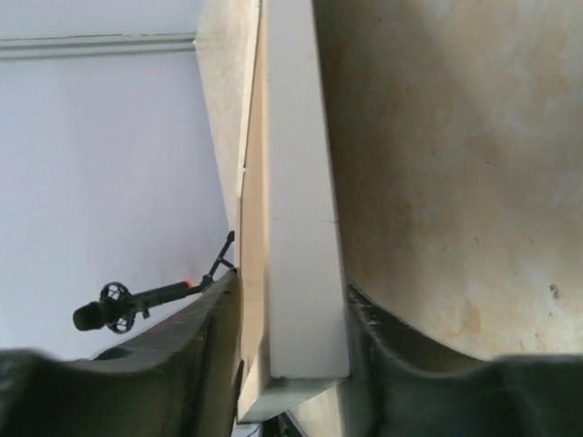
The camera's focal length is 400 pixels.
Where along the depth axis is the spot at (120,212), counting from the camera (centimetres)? 82.4
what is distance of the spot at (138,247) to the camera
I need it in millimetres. 835
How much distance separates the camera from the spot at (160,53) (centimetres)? 85.0
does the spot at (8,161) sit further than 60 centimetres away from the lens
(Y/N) Y.
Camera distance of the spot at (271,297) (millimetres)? 109
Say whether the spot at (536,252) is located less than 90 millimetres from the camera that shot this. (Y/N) N.
